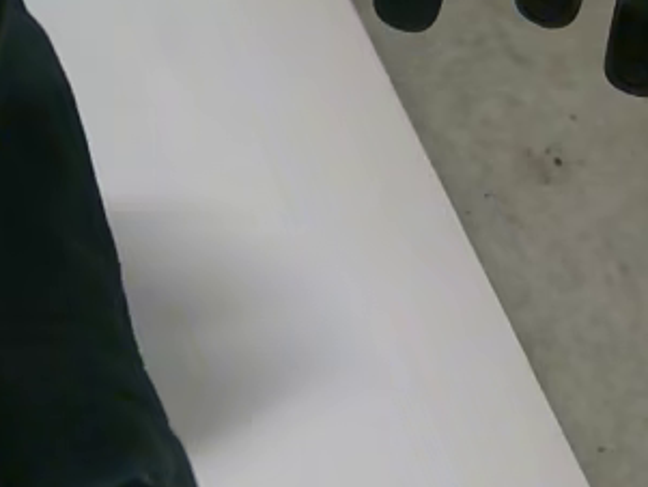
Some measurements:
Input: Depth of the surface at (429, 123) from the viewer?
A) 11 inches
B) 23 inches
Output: B) 23 inches
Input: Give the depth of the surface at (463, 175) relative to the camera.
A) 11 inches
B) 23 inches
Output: B) 23 inches
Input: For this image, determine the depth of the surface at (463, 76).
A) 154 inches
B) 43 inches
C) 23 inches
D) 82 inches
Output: C) 23 inches
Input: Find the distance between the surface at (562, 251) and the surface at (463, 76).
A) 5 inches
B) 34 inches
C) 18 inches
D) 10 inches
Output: A) 5 inches
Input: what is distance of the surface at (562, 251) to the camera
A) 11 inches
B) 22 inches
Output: B) 22 inches
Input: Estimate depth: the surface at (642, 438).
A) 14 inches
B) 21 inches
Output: B) 21 inches
